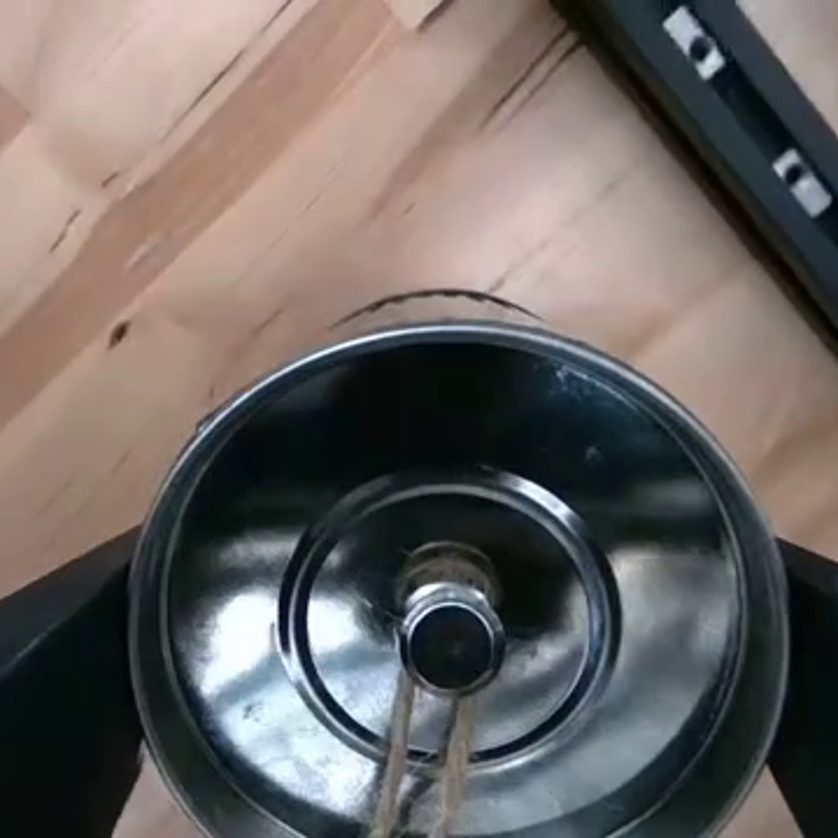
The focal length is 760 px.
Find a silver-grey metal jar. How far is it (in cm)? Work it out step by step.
Position in the image: (452, 431)
Edges: (133, 579), (780, 576)
Span in pixels = sqrt((780 - 133)^2 + (579 - 576)^2) = 647 px
Actual span: about 7.1 cm
Distance = focal length * actual span / span in pixels = 760 * 7.1 / 647 = 8.3 cm
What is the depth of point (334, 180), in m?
0.179
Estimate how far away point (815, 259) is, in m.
0.163
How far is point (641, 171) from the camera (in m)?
0.178
